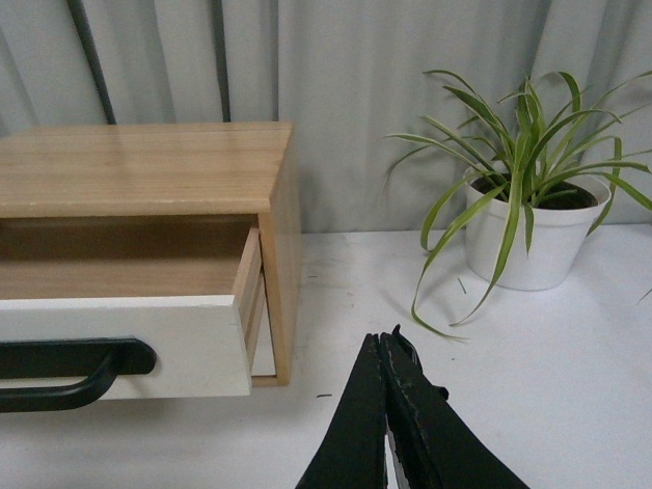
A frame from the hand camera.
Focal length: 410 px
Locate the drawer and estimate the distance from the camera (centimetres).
120,347, 23.7 centimetres
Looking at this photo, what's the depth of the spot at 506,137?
Approximately 53.7 centimetres.
